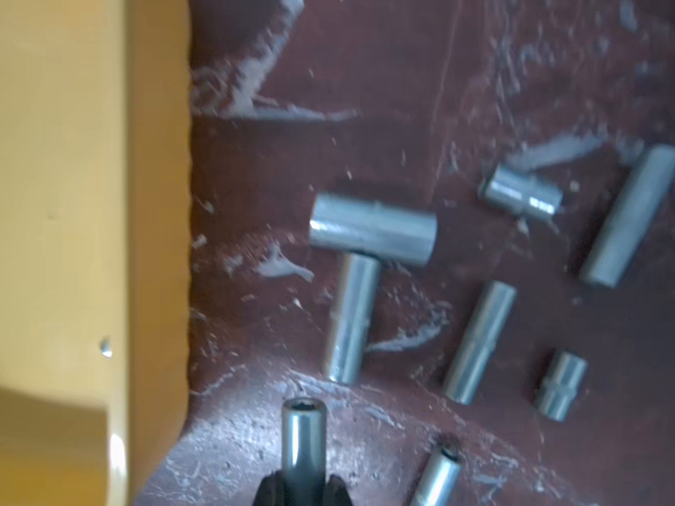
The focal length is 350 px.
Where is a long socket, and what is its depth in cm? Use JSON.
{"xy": [466, 371], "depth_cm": 13.6}
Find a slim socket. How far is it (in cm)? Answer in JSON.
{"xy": [657, 168], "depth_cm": 12.0}
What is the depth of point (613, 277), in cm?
12.5
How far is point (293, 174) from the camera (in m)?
0.150
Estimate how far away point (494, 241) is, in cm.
14.0
